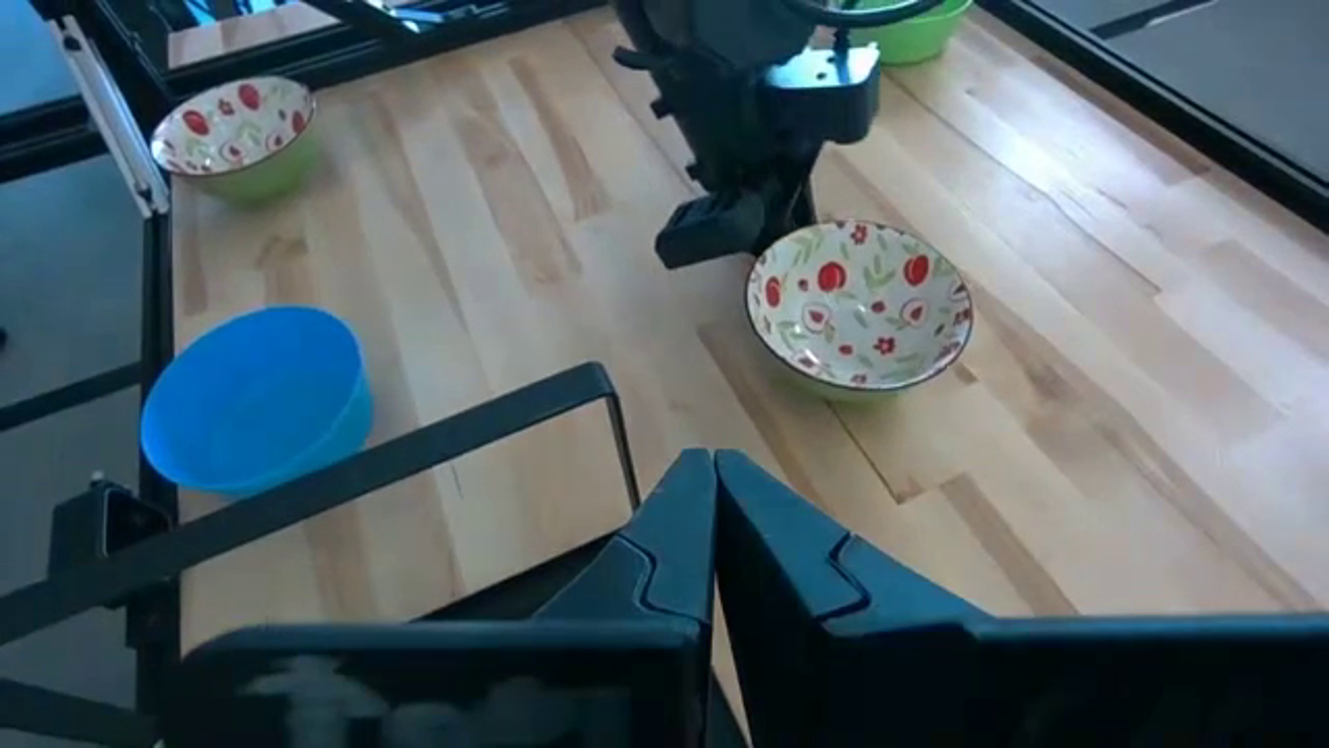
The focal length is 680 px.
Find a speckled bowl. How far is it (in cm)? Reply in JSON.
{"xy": [233, 142], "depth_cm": 54.2}
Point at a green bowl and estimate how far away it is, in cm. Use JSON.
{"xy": [910, 40], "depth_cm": 55.9}
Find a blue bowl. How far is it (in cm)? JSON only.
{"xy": [260, 404], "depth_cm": 41.4}
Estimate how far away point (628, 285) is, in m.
0.457
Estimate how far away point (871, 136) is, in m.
0.530
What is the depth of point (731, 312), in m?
0.436
